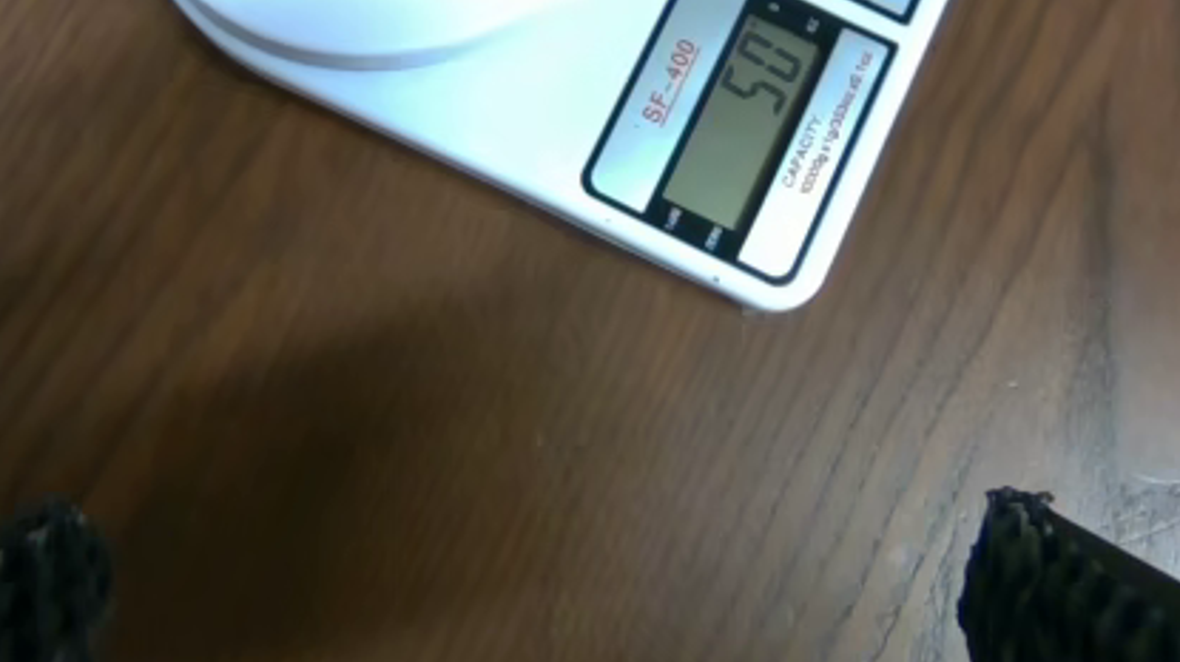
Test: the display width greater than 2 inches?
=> no
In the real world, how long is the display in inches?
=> about 2 inches
